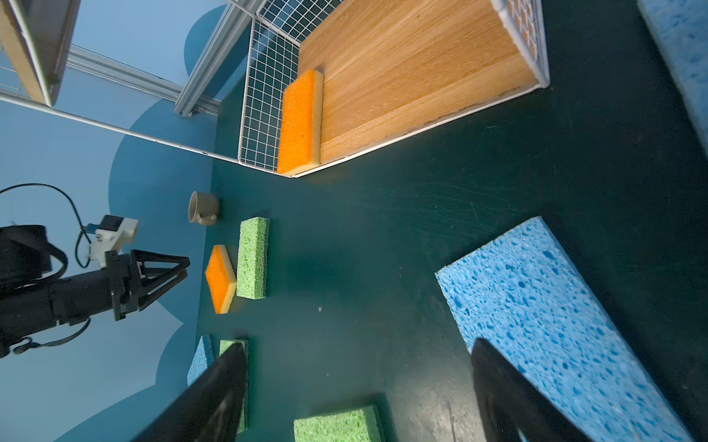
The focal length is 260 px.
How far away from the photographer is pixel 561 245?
154 millimetres

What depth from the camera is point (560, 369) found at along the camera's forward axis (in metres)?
0.140

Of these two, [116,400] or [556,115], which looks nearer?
[556,115]

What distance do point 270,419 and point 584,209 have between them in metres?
0.414

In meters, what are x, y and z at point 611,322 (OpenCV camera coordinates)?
(0.124, 0.046, 0.131)

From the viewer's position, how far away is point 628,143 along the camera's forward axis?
5.37 inches

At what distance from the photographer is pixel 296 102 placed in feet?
1.086

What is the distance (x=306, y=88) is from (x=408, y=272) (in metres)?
0.239

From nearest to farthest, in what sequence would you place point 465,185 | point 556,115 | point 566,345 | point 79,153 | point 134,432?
point 566,345
point 556,115
point 465,185
point 79,153
point 134,432

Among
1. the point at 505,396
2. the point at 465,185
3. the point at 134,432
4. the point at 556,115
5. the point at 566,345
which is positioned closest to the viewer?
the point at 505,396

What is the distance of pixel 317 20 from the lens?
35.2 centimetres

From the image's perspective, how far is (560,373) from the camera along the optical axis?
0.140 m

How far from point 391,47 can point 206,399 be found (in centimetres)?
27.8

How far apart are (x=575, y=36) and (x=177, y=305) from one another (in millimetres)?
848

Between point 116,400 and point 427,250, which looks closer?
point 427,250

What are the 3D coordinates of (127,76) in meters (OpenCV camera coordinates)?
(-0.551, -0.330, 0.618)

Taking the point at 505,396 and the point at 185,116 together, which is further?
the point at 185,116

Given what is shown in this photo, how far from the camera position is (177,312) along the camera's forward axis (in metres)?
0.685

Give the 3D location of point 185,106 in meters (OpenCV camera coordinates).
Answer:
(-0.447, -0.285, 0.679)

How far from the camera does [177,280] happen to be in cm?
42.0

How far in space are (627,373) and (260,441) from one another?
42.3cm

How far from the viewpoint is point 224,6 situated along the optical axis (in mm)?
457

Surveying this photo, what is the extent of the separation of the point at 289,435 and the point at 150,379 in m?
0.522
